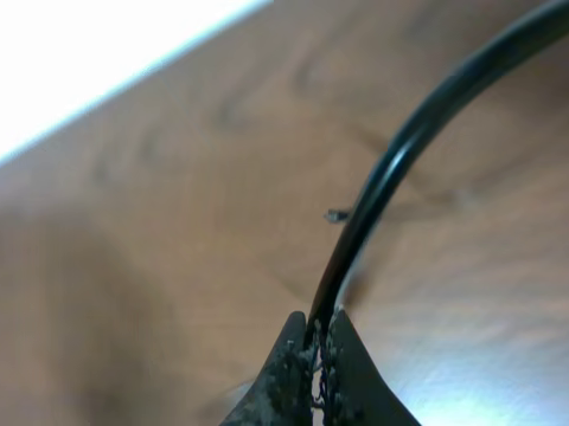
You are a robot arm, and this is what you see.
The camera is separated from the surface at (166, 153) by 17 inches.
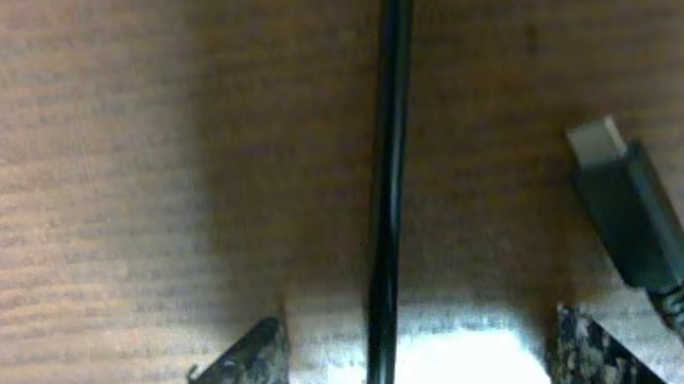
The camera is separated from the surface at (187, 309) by 4 inches.
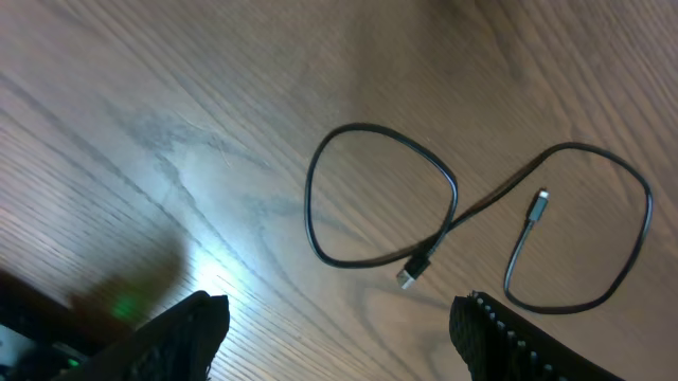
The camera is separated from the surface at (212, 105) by 10 inches.
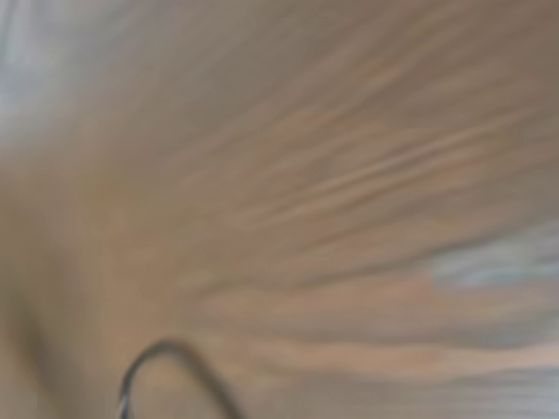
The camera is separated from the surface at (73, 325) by 20 inches.
